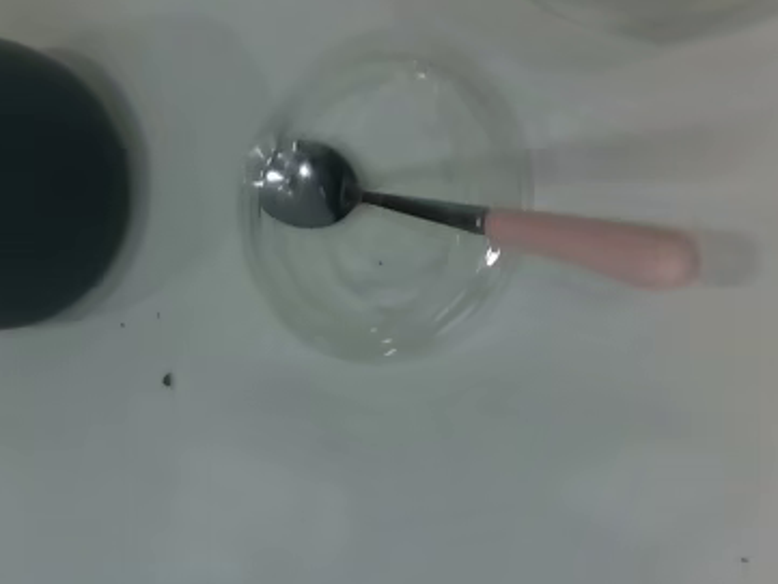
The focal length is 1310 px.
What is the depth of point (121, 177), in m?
0.431
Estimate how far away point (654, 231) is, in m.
0.329
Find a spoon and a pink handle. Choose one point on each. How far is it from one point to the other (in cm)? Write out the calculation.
Spoon: at (311, 186), depth ≈ 39.9 cm
Pink handle: at (651, 259), depth ≈ 32.0 cm
Offset in the image plane ≈ 8.4 cm
Depth offset = 39.9 - 32.0 = 7.9 cm
Distance = sqrt(offset in the image plane^2 + depth offset^2) = sqrt(8.4^2 + 7.9^2) = 11.5 cm
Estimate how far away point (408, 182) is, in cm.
38.3
